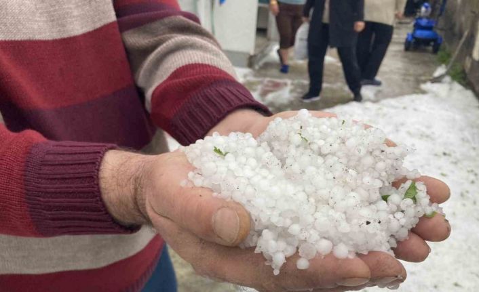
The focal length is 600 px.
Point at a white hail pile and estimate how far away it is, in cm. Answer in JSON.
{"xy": [314, 187], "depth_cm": 48.7}
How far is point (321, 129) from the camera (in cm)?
51.6
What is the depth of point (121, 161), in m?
0.479
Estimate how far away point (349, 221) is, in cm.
47.6
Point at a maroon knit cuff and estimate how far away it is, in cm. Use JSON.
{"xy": [68, 189], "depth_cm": 46.8}
